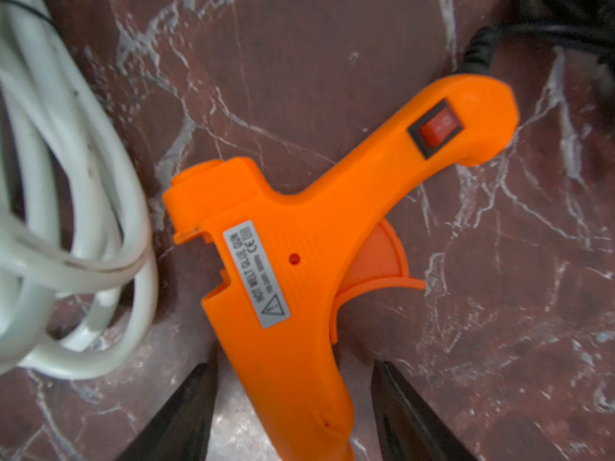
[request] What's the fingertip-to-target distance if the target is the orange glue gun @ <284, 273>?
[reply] 4.1 cm
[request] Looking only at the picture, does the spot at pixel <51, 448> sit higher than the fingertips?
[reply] no
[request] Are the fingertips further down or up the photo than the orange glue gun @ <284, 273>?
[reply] down
